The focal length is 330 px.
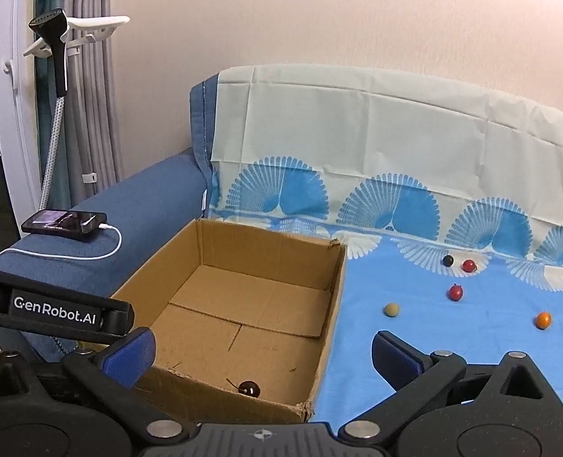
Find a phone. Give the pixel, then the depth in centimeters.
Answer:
[65, 223], 49.1 centimeters

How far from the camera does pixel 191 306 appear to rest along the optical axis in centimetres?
54.5

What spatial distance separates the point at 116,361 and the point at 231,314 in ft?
1.522

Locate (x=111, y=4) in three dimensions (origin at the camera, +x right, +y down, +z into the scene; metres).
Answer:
(-0.612, -0.854, 0.929)

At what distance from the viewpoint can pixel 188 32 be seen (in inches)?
37.17

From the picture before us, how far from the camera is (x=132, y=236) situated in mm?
571

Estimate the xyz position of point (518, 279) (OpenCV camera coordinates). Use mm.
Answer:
(598, 115, 683)

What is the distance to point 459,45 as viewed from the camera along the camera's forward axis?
0.775 m

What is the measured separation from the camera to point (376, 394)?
1.398 feet

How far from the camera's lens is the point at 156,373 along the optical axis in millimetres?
306

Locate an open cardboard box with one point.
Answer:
(334, 293)

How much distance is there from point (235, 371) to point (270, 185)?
0.542m

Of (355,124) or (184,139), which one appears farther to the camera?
(184,139)

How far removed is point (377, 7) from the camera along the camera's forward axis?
792mm

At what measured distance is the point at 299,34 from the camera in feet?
2.889

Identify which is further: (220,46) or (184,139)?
(184,139)

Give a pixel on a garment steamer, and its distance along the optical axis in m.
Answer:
(58,54), 0.683 m

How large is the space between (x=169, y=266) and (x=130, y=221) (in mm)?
134

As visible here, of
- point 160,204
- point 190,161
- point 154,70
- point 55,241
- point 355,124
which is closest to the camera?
point 55,241

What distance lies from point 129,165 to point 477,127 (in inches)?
46.96
